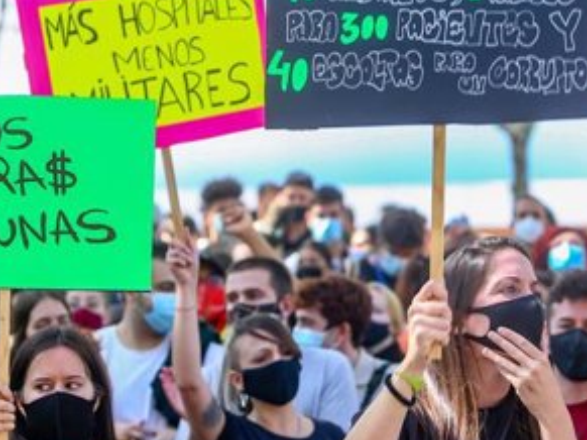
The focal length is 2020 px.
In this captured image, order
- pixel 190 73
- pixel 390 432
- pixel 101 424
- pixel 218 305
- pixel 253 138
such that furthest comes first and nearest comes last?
pixel 253 138
pixel 218 305
pixel 190 73
pixel 101 424
pixel 390 432

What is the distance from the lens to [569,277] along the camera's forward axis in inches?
279

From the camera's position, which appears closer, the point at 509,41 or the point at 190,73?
the point at 509,41

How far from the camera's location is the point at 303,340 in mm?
8742

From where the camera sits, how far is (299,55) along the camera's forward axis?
5454 mm

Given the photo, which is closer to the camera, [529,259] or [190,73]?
[529,259]

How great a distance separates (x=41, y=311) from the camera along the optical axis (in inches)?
330

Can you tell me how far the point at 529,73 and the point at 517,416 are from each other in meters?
0.97

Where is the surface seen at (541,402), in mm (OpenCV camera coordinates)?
(581, 428, 4717)

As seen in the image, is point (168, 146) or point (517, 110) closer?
point (517, 110)

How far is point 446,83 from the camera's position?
5393mm

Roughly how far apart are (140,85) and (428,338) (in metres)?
2.83

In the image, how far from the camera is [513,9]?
542 centimetres

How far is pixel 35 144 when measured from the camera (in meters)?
5.70

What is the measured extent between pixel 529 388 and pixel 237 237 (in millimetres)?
5748

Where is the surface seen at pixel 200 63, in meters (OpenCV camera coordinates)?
(-0.33, -0.56, 7.26)

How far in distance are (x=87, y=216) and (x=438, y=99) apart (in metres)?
1.04

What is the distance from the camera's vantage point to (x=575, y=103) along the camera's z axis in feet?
17.5

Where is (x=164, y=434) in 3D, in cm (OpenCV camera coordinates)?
(-51, 86, 811)

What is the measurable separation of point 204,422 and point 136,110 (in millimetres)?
1399

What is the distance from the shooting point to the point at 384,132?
104ft

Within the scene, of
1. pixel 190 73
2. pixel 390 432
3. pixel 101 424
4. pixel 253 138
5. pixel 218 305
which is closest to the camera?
pixel 390 432

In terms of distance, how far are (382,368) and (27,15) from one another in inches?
80.1
